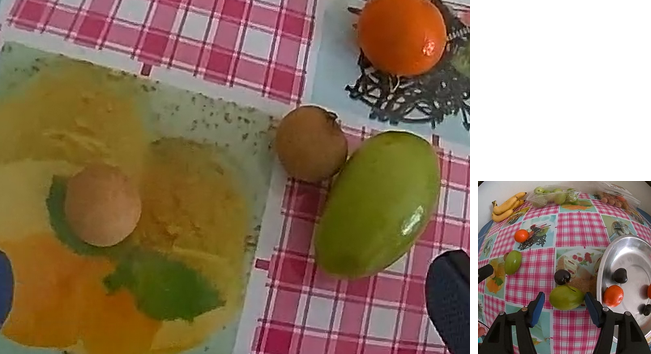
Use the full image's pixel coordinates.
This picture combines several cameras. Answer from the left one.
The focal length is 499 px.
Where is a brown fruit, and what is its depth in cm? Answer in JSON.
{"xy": [310, 142], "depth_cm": 16.6}
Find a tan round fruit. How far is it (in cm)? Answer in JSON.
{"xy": [104, 207], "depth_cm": 14.9}
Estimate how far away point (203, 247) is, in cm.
16.9
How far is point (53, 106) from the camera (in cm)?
17.8
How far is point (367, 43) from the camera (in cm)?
19.1
